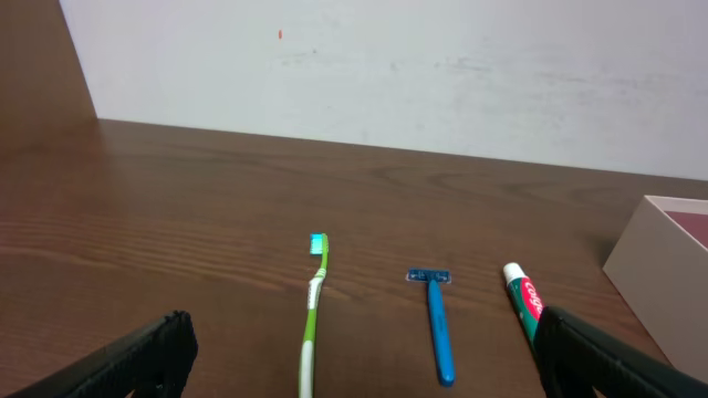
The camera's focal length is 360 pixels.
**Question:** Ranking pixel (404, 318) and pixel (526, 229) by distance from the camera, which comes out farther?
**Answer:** Pixel (526, 229) sits farther back.

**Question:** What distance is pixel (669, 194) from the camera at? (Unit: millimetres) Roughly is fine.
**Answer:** Somewhere near 541 mm.

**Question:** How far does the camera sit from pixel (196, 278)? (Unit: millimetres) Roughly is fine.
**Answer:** I'd estimate 334 mm.

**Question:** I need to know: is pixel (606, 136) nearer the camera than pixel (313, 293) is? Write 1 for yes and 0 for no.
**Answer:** 0

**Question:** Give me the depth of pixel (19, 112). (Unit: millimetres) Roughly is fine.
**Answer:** Around 548 mm.

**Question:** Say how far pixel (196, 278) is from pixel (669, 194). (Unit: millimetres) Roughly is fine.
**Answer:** It comes to 665 mm.

